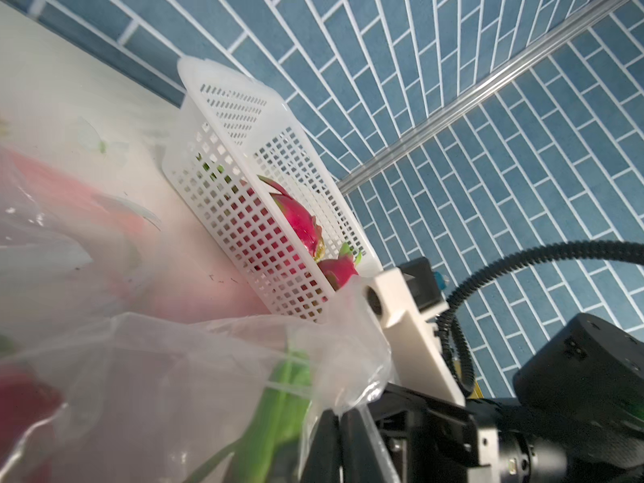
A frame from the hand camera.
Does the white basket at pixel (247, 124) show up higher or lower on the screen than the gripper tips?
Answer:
higher
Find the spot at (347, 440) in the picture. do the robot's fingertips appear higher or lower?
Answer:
higher
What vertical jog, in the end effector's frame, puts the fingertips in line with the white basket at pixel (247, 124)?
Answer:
up: 7.2 cm
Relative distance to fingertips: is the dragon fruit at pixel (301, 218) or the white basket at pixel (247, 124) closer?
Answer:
the dragon fruit
